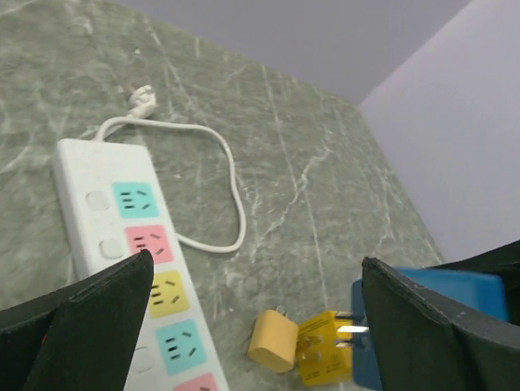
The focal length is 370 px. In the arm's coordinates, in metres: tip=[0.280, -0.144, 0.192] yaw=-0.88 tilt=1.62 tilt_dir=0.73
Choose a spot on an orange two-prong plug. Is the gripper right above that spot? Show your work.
Orange two-prong plug: pixel (273, 345)
Going straight down, the gripper lands at: (106, 383)
Offset right in the picture ≈ 0.126 m
Offset up in the picture ≈ 0.054 m
Picture right, in the arm's axes = (cos(yaw), sin(yaw)) = (cos(-0.88), sin(-0.88)) = (0.637, -0.771)
Picture up, in the arm's axes = (-sin(yaw), cos(yaw)) = (0.771, 0.637)
Move = offset right × picture right + offset up × picture up = 0.126 × (0.637, -0.771) + 0.054 × (0.771, 0.637) = (0.122, -0.063) m
New position = tip + move = (0.280, -0.144) + (0.122, -0.063) = (0.402, -0.207) m
Length of the move = √(0.122² + (-0.063)²) = 0.137 m
Lined up (within 0.02 m)? 0.137 ≥ 0.02, so no
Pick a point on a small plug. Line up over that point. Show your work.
Small plug: pixel (143, 100)
Going straight down, the gripper lands at: (106, 383)
Offset right in the picture ≈ -0.060 m, ignoring height (the point only appears right of the landing spot because of the viewpoint)
Offset up in the picture ≈ 0.276 m
Picture right, in the arm's axes = (cos(yaw), sin(yaw)) = (cos(-0.88), sin(-0.88)) = (0.637, -0.771)
Picture up, in the arm's axes = (-sin(yaw), cos(yaw)) = (0.771, 0.637)
Move = offset right × picture right + offset up × picture up = -0.060 × (0.637, -0.771) + 0.276 × (0.771, 0.637) = (0.175, 0.222) m
New position = tip + move = (0.280, -0.144) + (0.175, 0.222) = (0.455, 0.078) m
Length of the move = √(0.175² + 0.222²) = 0.283 m
Lined up before moving (within 0.02 m)? 0.283 ≥ 0.02, so no
